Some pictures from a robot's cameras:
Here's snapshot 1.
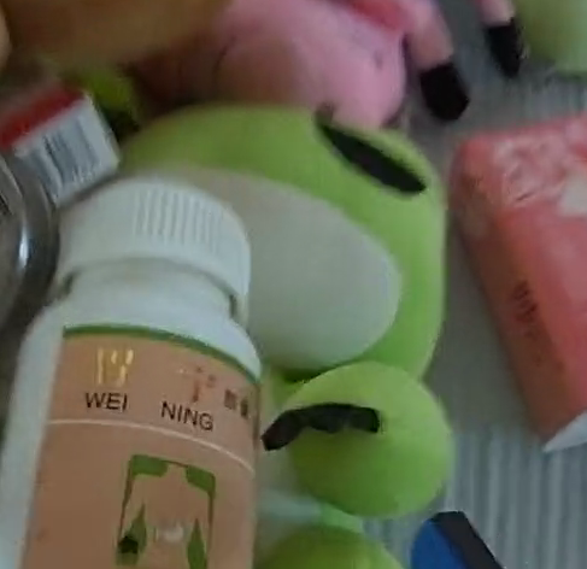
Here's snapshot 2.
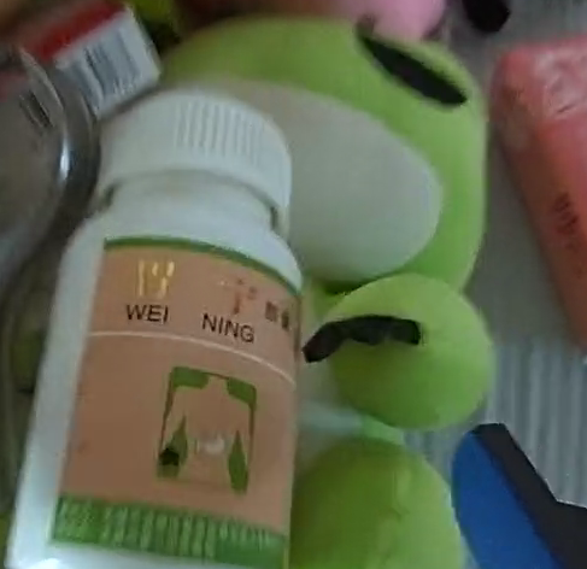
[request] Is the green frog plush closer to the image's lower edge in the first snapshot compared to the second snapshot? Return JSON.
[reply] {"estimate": "yes"}
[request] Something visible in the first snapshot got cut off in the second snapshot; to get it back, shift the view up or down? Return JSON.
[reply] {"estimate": "up"}
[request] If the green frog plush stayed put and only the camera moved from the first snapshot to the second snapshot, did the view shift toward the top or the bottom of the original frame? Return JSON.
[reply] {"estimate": "the bottom"}
